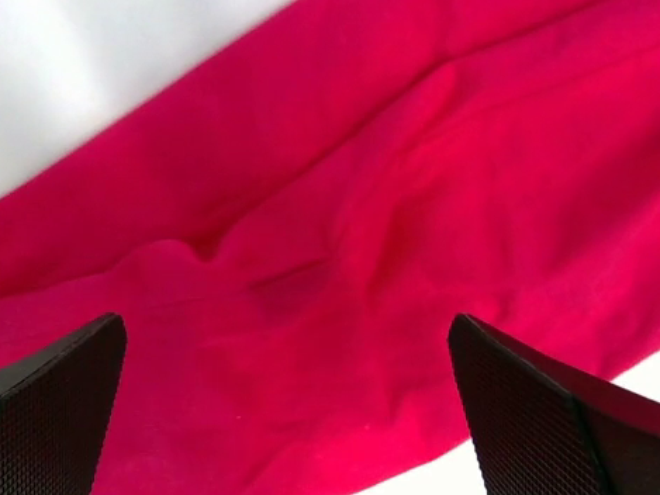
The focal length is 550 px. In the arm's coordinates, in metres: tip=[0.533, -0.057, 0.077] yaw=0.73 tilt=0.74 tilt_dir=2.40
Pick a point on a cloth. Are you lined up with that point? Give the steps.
Cloth: at (489, 125)
Spot straight below the gripper: (299, 294)
Gap right in the image ≈ 0.064 m
Gap up in the image ≈ 0.058 m
Image right, in the arm's axes = (cos(yaw), sin(yaw)) = (cos(0.73), sin(0.73)) = (0.745, 0.667)
Image up, in the arm's axes = (-sin(yaw), cos(yaw)) = (-0.667, 0.745)
Move = gap right × image right + gap up × image up = 0.064 × (0.745, 0.667) + 0.058 × (-0.667, 0.745) = (0.009, 0.086) m
New position = tip + move = (0.533, -0.057) + (0.009, 0.086) = (0.542, 0.029) m
Distance to move = √(0.009² + 0.086²) = 0.086 m
Lined up (within 0.02 m)? 0.086 ≥ 0.02, so no
